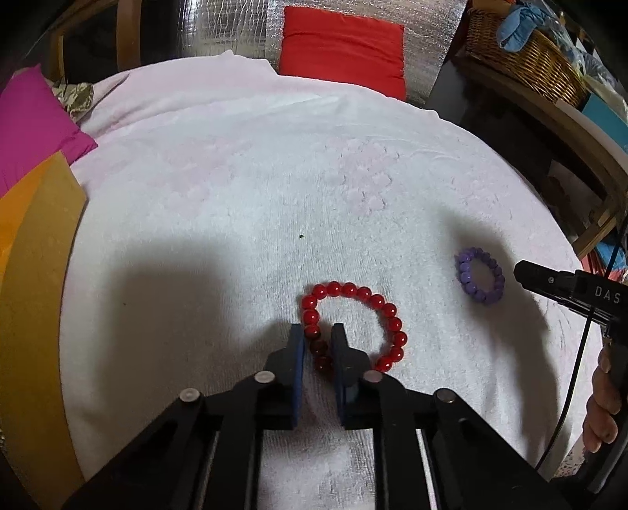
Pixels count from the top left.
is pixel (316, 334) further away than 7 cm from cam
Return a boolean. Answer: true
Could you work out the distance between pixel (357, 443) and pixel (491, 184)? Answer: roughly 41.1 cm
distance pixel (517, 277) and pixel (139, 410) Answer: roughly 27.9 cm
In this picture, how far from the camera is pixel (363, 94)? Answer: roughly 43.2 cm
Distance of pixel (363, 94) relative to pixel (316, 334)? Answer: roughly 54.0 cm
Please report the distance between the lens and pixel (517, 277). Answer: roughly 14.7 cm
